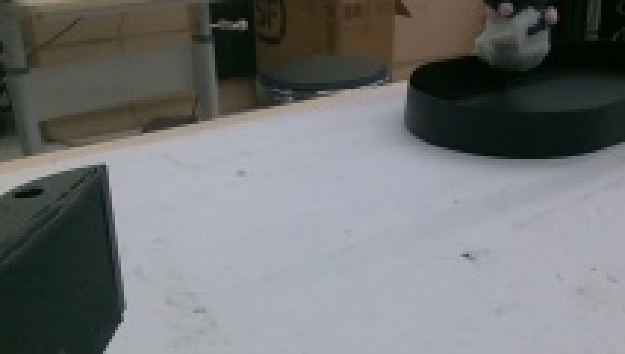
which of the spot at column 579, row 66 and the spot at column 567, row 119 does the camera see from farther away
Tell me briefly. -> the spot at column 579, row 66
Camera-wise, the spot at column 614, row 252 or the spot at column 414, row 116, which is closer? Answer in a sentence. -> The spot at column 614, row 252 sits closer.
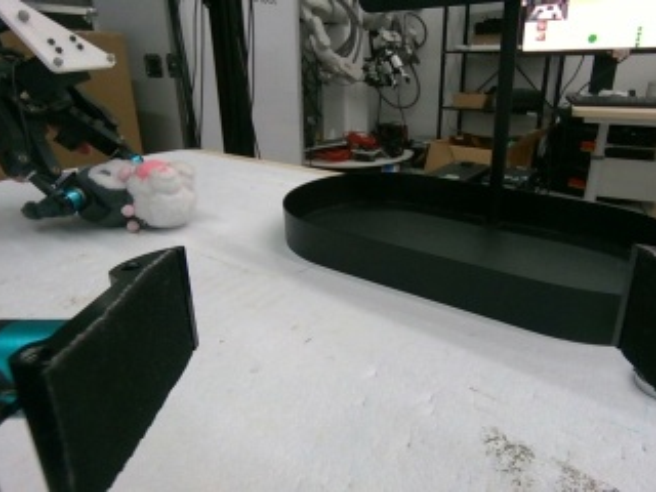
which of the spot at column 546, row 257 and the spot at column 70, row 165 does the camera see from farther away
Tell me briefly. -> the spot at column 70, row 165
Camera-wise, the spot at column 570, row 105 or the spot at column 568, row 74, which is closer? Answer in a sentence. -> The spot at column 570, row 105 sits closer.
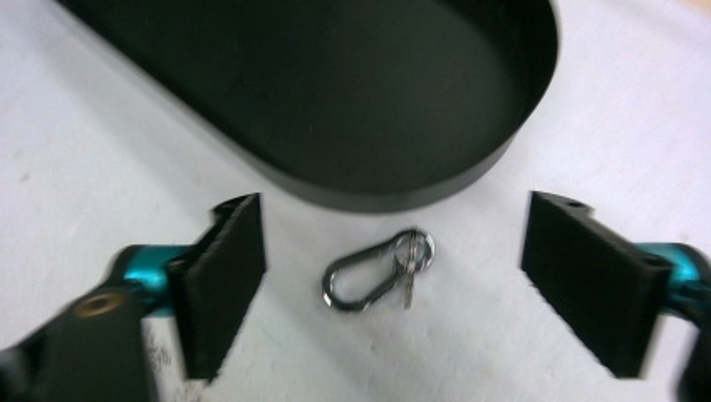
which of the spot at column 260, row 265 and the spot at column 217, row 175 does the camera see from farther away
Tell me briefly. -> the spot at column 217, row 175
